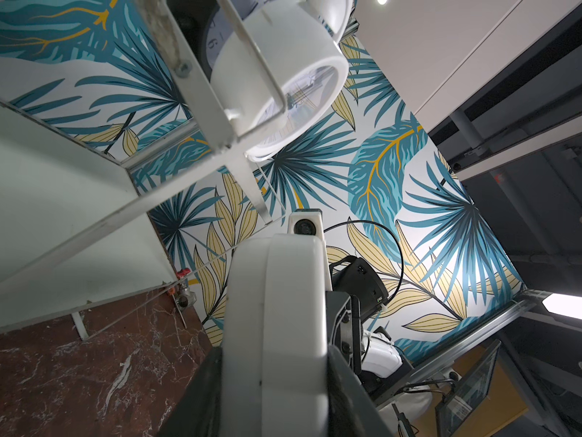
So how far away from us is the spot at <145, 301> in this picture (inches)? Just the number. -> 21.0
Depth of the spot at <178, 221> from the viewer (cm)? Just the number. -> 81.8
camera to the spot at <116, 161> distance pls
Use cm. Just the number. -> 78.1
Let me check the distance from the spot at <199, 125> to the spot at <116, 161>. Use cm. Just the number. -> 89.3
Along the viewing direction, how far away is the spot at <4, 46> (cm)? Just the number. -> 38.8
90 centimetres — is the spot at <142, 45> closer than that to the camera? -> Yes.
